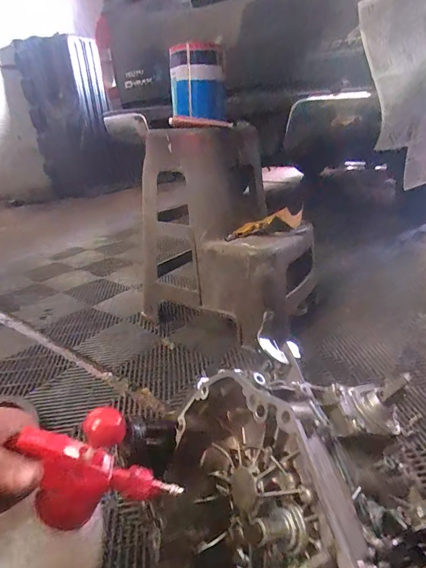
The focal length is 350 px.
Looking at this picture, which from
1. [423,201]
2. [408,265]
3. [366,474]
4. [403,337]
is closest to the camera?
[366,474]

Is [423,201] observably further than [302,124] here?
Yes

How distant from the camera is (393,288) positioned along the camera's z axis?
4.282 feet

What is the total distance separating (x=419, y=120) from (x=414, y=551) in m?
1.248

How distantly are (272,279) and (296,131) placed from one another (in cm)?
78.1

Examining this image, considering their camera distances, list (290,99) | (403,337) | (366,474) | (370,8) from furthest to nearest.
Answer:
(290,99) → (370,8) → (403,337) → (366,474)

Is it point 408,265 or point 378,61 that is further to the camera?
point 408,265

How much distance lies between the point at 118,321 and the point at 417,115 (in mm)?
1218

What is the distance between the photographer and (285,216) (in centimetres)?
107.3

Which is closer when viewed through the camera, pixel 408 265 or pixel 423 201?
pixel 408 265

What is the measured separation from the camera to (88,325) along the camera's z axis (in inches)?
46.33

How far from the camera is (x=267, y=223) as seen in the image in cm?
105.7

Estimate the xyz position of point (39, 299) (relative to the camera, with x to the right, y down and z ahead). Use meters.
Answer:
(-0.681, 0.060, 1.382)

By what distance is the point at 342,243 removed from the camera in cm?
172.8

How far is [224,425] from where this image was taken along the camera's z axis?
0.514 m

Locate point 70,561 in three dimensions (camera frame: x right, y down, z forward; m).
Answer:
(-0.116, 0.226, 0.287)

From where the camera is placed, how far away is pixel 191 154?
1.033 meters

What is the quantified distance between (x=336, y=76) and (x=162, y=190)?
75.3cm

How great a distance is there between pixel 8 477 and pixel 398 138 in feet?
4.514

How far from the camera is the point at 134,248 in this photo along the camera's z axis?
169.3 cm

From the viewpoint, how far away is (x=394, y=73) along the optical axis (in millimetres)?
1159

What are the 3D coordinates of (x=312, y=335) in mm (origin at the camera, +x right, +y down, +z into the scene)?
(294, 151, 1039)

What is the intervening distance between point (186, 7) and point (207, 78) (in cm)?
87.3
